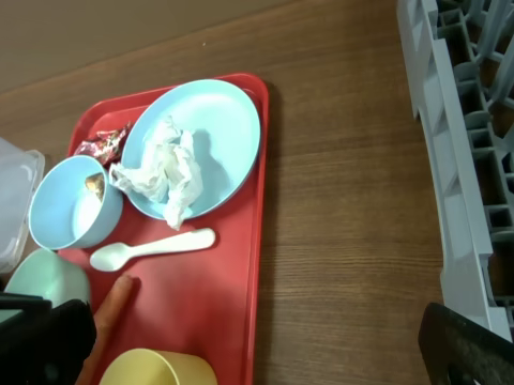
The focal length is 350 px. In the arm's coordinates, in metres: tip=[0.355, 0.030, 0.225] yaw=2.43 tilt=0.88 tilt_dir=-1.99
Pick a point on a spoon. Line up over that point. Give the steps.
Spoon: pixel (112, 256)
Where the gripper would land: (343, 332)
Offset right in the image ≈ -0.252 m
Offset up in the image ≈ 0.079 m
Image right, in the arm's axes = (cos(yaw), sin(yaw)) = (cos(2.43), sin(2.43)) = (-0.757, 0.653)
Image up, in the arm's axes = (-sin(yaw), cos(yaw)) = (-0.653, -0.757)
Move = offset right × image right + offset up × image up = -0.252 × (-0.757, 0.653) + 0.079 × (-0.653, -0.757) = (0.139, -0.224) m
Target = tip + move = (0.355, 0.030) + (0.139, -0.224) = (0.494, -0.194) m
Distance to move = √(0.139² + (-0.224)²) = 0.264 m
Lined up already (within 0.02 m)? 0.264 ≥ 0.02, so no
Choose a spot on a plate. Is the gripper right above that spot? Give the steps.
Plate: pixel (210, 108)
Where the gripper would land: (343, 332)
Offset right in the image ≈ -0.140 m
Offset up in the image ≈ 0.261 m
Image right, in the arm's axes = (cos(yaw), sin(yaw)) = (cos(2.43), sin(2.43)) = (-0.757, 0.653)
Image up, in the arm's axes = (-sin(yaw), cos(yaw)) = (-0.653, -0.757)
Move = offset right × image right + offset up × image up = -0.140 × (-0.757, 0.653) + 0.261 × (-0.653, -0.757) = (-0.064, -0.289) m
Target = tip + move = (0.355, 0.030) + (-0.064, -0.289) = (0.291, -0.259) m
Distance to move = √((-0.064)² + (-0.289)²) = 0.296 m
Lined up (within 0.02 m)? 0.296 ≥ 0.02, so no
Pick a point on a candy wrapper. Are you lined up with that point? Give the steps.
Candy wrapper: pixel (103, 145)
Where the gripper would land: (343, 332)
Offset right in the image ≈ -0.298 m
Offset up in the image ≈ 0.233 m
Image right, in the arm's axes = (cos(yaw), sin(yaw)) = (cos(2.43), sin(2.43)) = (-0.757, 0.653)
Image up, in the arm's axes = (-sin(yaw), cos(yaw)) = (-0.653, -0.757)
Move = offset right × image right + offset up × image up = -0.298 × (-0.757, 0.653) + 0.233 × (-0.653, -0.757) = (0.073, -0.371) m
Target = tip + move = (0.355, 0.030) + (0.073, -0.371) = (0.428, -0.341) m
Distance to move = √(0.073² + (-0.371)²) = 0.378 m
Lined up (within 0.02 m)? 0.378 ≥ 0.02, so no
